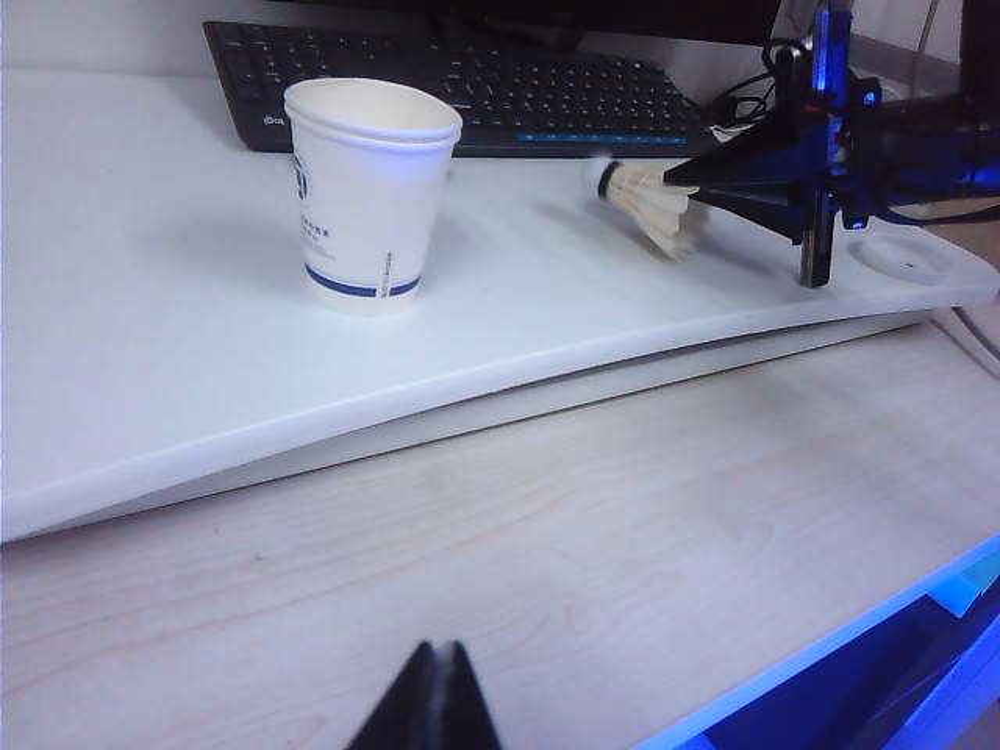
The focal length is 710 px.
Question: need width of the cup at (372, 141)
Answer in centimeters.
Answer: 6.0 cm

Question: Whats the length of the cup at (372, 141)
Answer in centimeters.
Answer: 10.3 cm

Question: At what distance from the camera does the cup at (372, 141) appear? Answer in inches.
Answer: 10.9 in

